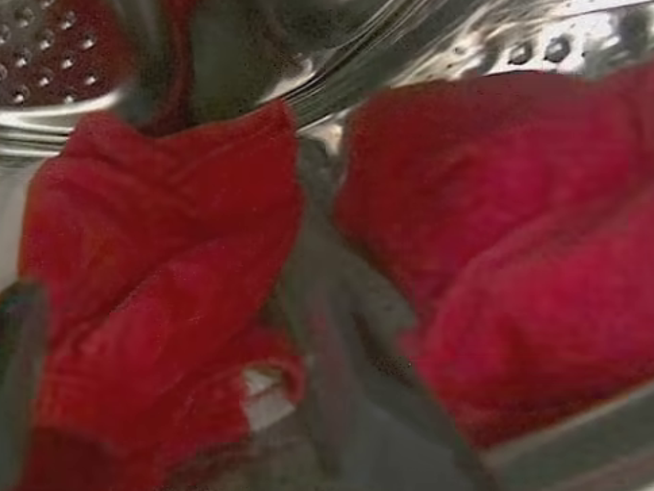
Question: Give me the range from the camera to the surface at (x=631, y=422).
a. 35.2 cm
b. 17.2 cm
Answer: b. 17.2 cm

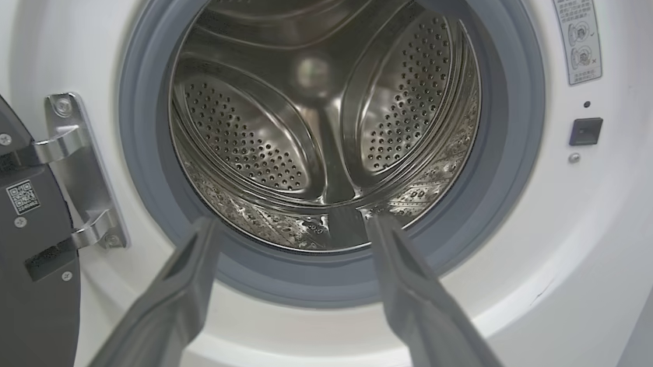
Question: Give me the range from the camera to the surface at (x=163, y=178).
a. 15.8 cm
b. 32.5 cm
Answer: b. 32.5 cm

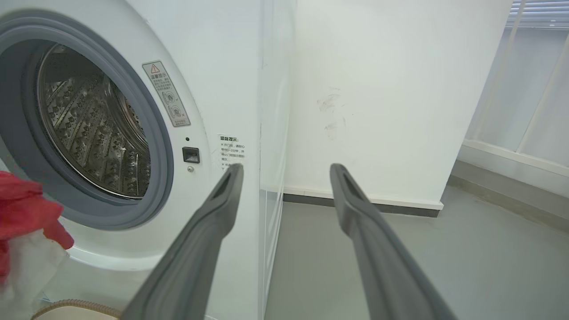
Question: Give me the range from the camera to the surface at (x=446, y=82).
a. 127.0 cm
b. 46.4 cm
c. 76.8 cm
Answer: c. 76.8 cm

